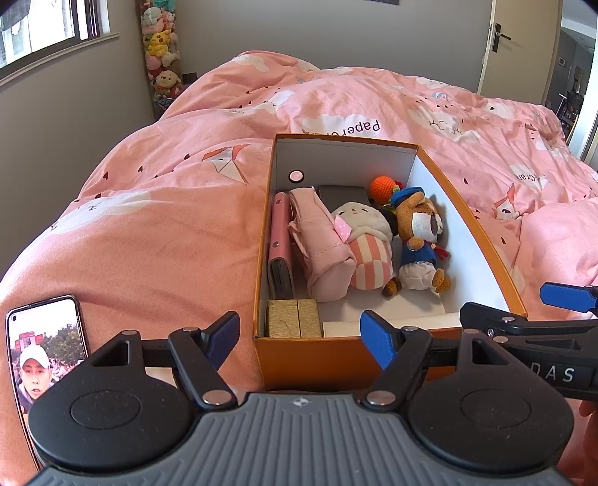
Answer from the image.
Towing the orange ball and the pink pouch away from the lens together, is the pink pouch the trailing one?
yes

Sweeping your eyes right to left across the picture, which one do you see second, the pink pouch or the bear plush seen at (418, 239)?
the pink pouch

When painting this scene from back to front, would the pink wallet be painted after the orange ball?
yes

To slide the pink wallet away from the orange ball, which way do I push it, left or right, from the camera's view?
left

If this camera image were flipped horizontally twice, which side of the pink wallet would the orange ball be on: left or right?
right

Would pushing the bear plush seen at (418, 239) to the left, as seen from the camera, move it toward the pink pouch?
yes

